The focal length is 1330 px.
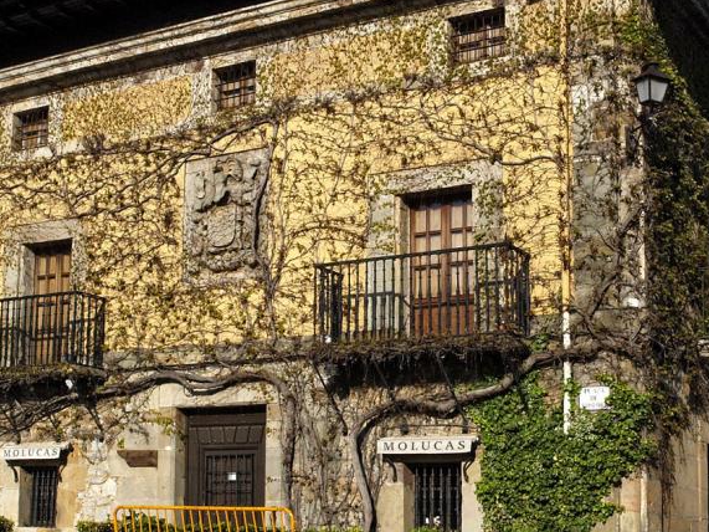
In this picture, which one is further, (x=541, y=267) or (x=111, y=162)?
(x=111, y=162)

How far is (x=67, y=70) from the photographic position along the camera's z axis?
67.7 ft

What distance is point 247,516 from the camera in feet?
56.1

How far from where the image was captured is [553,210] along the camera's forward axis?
15961 mm

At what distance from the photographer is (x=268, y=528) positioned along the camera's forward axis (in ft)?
46.8

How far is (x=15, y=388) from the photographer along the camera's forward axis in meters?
20.4

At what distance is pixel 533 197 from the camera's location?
16.2 meters

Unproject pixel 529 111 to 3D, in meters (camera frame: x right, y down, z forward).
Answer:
(2.17, -1.92, 16.35)

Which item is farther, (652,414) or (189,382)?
(189,382)

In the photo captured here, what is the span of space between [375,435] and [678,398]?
3816 mm

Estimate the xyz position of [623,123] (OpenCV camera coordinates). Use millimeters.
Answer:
(3250, -1713, 15794)

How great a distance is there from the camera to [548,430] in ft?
50.7

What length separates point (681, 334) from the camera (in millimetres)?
16002

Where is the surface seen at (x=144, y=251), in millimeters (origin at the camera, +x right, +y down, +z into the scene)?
(-3024, -214, 19502)

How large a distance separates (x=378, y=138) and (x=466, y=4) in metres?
2.11

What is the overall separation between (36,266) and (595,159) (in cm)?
954

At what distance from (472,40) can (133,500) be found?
7857mm

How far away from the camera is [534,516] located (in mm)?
15344

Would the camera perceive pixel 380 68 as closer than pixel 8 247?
Yes

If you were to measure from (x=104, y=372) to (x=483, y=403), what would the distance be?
6.13 m

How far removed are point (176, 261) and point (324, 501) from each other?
4.25m
